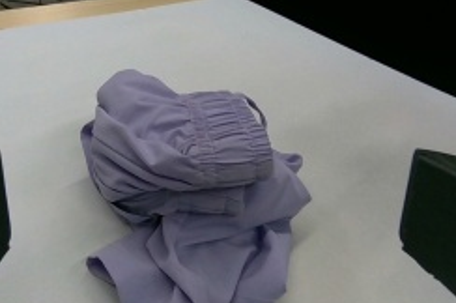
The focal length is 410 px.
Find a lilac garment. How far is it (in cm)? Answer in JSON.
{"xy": [193, 189], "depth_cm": 19.8}
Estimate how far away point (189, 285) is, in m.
0.19
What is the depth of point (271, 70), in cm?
48.0
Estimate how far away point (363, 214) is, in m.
0.31
